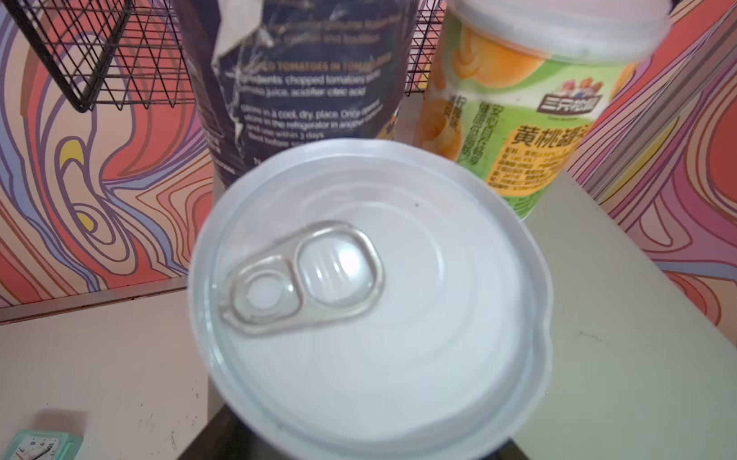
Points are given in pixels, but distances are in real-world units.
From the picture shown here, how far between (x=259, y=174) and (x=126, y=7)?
0.852 ft

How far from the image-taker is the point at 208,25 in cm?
6.6

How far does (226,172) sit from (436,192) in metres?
0.075

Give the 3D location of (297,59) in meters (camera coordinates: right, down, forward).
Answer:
(-0.017, -0.038, 0.072)

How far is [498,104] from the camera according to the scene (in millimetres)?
116

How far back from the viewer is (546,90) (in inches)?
4.27

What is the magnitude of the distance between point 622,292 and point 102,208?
539 millimetres

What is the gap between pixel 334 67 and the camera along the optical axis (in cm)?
7.6

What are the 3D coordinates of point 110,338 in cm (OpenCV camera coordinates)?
(-38.7, 15.3, 42.5)

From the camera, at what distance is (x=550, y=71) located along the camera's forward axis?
10.4 centimetres

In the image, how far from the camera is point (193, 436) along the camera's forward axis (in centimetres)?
36.8

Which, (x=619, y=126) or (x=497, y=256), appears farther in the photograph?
(x=619, y=126)

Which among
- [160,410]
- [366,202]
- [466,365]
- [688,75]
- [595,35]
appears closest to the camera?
[466,365]

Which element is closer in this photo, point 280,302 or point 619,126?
point 280,302

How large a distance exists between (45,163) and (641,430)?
0.539m

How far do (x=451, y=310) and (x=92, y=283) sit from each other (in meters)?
0.626

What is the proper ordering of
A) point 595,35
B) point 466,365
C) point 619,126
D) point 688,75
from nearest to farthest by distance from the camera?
point 466,365, point 595,35, point 688,75, point 619,126

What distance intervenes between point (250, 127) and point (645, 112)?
755 mm

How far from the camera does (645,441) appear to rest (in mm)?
109

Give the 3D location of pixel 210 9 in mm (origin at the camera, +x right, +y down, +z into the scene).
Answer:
(-34, -44, 64)

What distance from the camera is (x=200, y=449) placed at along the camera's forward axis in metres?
0.068

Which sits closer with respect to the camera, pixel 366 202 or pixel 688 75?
pixel 366 202

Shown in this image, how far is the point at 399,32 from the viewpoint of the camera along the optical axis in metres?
0.081
